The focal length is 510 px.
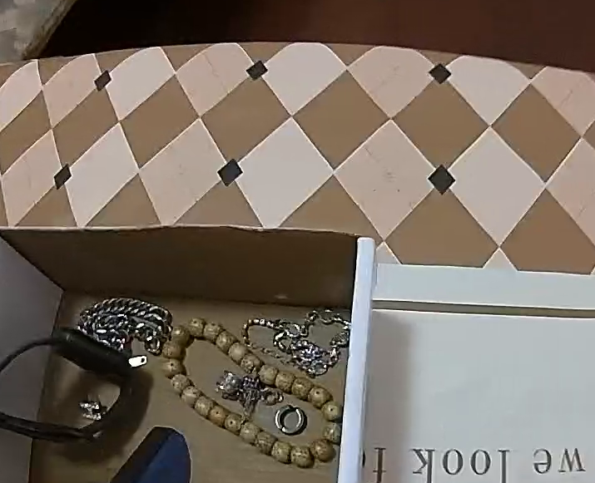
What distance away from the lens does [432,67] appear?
12.25 inches

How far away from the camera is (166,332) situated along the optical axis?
247 mm

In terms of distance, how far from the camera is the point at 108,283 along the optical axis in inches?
9.78

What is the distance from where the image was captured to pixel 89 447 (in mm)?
227

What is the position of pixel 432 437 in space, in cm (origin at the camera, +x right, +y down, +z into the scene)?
(5.8, 8.7, 21.0)

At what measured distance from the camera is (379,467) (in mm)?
207

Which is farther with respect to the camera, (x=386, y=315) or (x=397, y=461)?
(x=386, y=315)

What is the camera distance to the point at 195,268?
224 mm

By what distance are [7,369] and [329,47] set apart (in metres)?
0.274

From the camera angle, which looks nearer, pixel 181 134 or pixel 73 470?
pixel 73 470

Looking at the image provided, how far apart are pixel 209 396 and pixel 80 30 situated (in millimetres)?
1195

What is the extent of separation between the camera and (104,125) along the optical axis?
32.7 cm

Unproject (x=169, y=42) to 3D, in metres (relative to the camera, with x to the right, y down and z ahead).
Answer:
(-0.294, -0.434, 1.047)

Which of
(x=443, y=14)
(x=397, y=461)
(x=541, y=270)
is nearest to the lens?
(x=397, y=461)

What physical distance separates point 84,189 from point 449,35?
2.900 feet

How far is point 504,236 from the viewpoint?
0.251 metres

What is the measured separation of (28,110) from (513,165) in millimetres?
347
